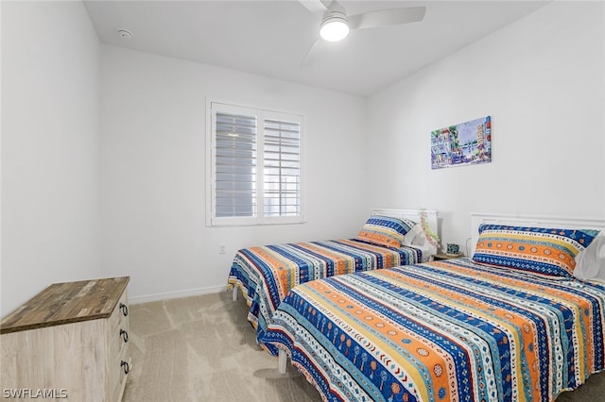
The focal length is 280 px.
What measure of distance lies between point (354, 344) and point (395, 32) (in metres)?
2.83

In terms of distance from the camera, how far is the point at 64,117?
1891 millimetres

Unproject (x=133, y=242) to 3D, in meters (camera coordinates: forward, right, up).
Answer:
(3.06, -1.85, -0.46)

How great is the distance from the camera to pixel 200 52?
3.10 m

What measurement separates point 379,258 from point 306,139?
6.74 feet

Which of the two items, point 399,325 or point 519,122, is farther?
point 519,122

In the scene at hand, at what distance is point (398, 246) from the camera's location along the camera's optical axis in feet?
10.2

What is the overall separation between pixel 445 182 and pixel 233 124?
2665 millimetres

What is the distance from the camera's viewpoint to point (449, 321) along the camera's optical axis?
1318 mm

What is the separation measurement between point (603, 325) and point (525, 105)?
183cm

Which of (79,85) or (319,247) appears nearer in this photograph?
(79,85)

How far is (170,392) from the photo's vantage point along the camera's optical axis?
1.72 m

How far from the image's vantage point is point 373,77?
3.77m

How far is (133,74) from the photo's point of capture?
304cm

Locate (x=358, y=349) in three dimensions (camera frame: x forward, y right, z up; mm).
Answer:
(1180, 238, -629)

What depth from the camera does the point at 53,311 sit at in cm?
125

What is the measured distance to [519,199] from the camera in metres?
2.55

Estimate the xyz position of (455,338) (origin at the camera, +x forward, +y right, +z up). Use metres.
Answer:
(1.17, 0.64, -0.58)

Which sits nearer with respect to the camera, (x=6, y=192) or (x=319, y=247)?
(x=6, y=192)

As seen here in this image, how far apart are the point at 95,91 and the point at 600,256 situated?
14.8 feet

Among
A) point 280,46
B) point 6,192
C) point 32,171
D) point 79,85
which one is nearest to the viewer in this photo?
point 6,192

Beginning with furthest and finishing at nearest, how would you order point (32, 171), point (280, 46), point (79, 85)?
point (280, 46) → point (79, 85) → point (32, 171)

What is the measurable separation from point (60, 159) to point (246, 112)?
2.16 meters
